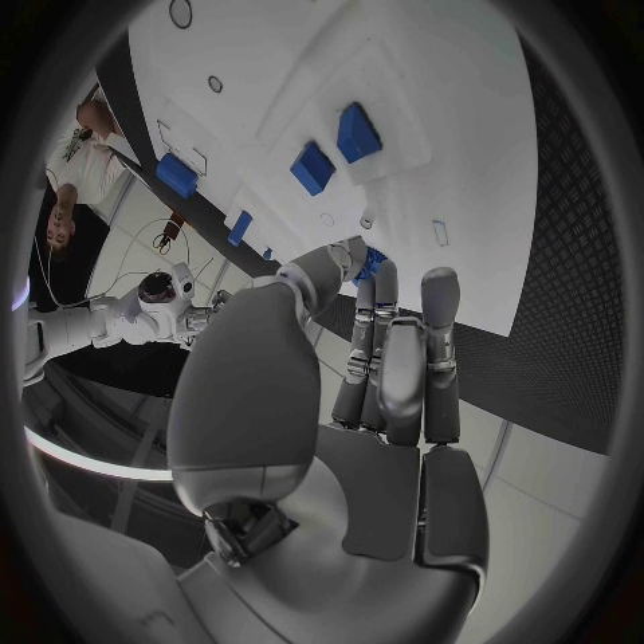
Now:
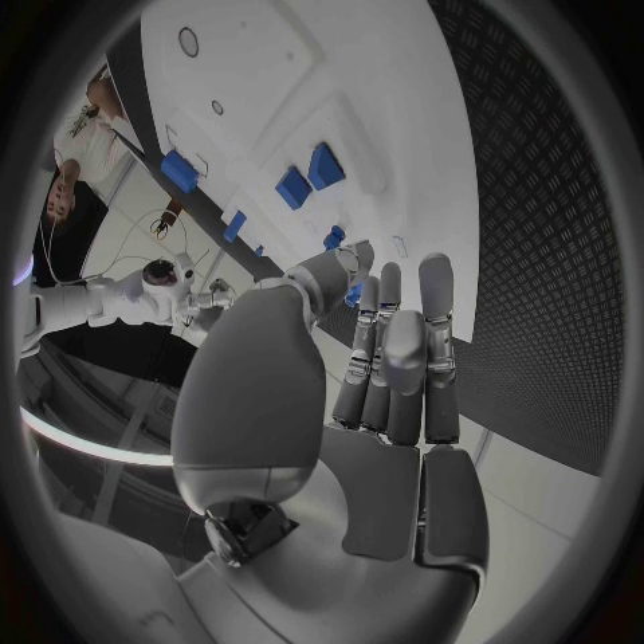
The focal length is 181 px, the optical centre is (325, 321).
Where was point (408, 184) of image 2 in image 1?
[459, 154]
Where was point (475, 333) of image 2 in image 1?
[514, 326]
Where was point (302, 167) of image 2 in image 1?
[324, 140]
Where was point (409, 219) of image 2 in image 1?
[456, 198]
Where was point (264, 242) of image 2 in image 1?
[273, 243]
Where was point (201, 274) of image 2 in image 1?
[208, 287]
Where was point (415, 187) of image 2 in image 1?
[467, 157]
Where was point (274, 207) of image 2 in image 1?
[284, 200]
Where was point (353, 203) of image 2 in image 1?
[386, 182]
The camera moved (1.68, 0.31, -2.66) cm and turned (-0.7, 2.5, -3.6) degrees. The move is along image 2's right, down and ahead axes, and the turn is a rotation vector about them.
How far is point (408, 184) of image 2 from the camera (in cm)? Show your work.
Match in image 1: (459, 154)
Lens distortion: too large to triangulate
Estimated depth: about 8.6 cm
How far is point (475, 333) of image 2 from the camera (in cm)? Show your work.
Match in image 1: (514, 326)
Lens distortion: too large to triangulate
Estimated depth: about 15.6 cm
